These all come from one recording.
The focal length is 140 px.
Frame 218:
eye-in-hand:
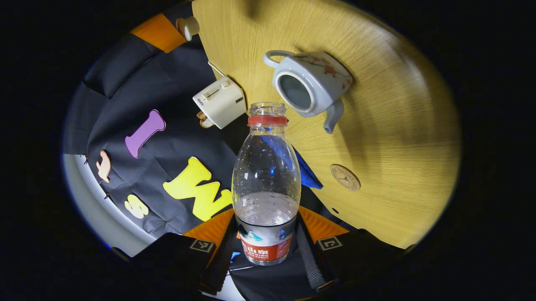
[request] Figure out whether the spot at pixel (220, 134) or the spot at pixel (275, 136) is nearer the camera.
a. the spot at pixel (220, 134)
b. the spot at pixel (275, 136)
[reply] b. the spot at pixel (275, 136)
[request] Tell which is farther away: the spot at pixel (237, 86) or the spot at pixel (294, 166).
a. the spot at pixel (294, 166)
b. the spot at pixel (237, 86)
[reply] b. the spot at pixel (237, 86)
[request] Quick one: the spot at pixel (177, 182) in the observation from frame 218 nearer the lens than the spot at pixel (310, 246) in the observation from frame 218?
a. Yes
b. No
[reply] b. No
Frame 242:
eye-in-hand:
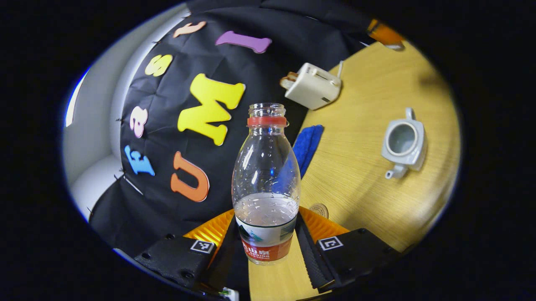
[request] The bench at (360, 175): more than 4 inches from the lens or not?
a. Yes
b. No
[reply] a. Yes
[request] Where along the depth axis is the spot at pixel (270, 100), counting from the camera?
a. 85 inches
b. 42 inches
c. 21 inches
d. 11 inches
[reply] c. 21 inches
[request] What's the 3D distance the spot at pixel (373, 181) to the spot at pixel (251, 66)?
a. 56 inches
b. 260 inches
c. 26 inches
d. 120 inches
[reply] c. 26 inches
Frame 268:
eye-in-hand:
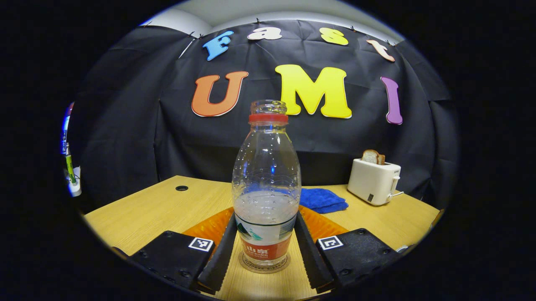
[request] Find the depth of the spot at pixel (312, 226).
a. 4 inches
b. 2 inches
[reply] a. 4 inches
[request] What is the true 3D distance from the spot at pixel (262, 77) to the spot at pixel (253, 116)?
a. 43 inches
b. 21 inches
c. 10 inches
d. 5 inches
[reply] b. 21 inches
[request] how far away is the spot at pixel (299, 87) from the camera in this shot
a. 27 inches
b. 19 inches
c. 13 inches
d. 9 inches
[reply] b. 19 inches
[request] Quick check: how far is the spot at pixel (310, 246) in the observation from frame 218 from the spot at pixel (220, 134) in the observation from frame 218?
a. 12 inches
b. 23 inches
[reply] b. 23 inches
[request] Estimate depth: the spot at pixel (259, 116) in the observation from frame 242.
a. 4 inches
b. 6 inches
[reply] a. 4 inches
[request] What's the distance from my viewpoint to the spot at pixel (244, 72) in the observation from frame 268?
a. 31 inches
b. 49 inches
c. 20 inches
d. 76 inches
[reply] c. 20 inches
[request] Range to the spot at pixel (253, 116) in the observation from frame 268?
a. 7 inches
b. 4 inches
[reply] b. 4 inches
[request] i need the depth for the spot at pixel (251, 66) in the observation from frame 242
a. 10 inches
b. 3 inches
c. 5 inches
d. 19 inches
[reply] d. 19 inches
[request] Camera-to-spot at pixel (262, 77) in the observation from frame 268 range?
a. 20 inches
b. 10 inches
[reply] a. 20 inches
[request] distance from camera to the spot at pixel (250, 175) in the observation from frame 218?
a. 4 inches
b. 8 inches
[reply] a. 4 inches
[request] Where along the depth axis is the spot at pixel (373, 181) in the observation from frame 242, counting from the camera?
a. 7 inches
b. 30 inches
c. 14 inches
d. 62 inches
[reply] a. 7 inches
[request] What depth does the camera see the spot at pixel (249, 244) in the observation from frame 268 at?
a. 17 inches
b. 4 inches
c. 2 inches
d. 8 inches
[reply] b. 4 inches
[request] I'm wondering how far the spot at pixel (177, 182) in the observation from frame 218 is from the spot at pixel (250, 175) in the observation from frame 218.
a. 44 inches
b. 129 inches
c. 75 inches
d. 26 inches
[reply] d. 26 inches
